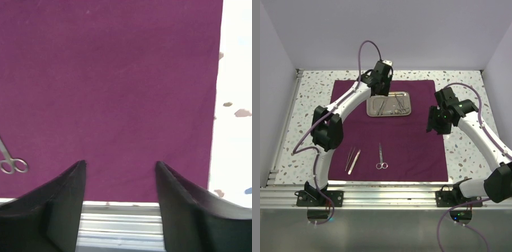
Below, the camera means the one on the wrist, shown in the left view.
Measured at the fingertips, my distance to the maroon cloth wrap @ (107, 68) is 153 mm.
